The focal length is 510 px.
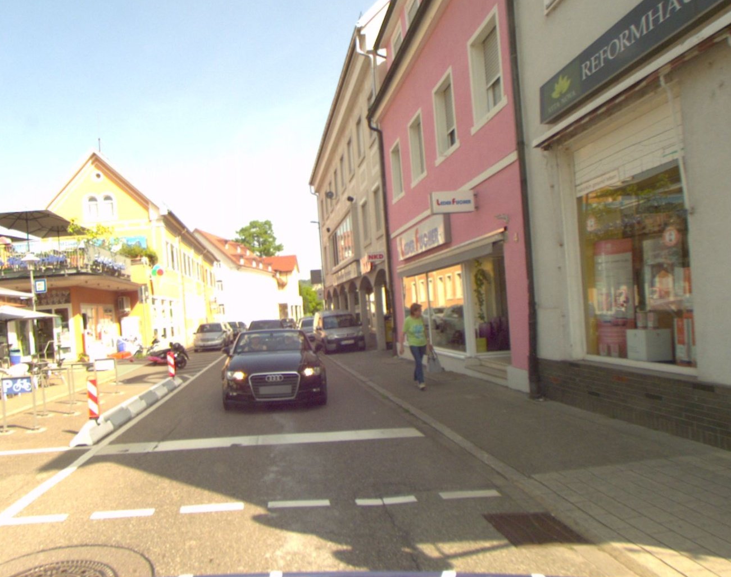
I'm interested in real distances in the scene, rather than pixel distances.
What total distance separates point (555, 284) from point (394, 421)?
10.1ft

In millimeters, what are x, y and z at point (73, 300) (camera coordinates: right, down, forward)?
(-11630, 418, 18616)

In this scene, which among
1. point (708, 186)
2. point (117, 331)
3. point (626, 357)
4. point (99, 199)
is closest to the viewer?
point (708, 186)

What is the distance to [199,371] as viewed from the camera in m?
16.8

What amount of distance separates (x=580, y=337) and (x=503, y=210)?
8.85 feet

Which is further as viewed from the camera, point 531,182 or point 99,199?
point 99,199

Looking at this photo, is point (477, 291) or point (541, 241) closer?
point (541, 241)

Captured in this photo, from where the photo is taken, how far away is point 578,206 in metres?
7.38

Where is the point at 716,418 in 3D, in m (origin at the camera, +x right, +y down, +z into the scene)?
(3.03, 1.17, 5.11)

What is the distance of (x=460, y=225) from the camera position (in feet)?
36.6

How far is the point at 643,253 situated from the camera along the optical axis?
25.8ft

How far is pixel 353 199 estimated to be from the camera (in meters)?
23.4

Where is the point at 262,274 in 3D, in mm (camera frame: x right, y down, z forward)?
(-16594, -2068, 78212)

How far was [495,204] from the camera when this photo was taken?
9.46 meters

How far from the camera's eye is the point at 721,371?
5.17 metres

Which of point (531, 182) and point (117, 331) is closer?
point (531, 182)

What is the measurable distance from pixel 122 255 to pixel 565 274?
21659mm

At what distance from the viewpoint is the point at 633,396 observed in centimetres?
623

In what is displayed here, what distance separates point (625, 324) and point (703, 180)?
2.35 meters

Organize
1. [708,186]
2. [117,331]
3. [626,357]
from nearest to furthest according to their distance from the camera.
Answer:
[708,186] < [626,357] < [117,331]

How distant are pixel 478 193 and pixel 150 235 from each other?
2471 centimetres

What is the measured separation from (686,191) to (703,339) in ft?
4.52

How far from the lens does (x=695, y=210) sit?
5351 millimetres
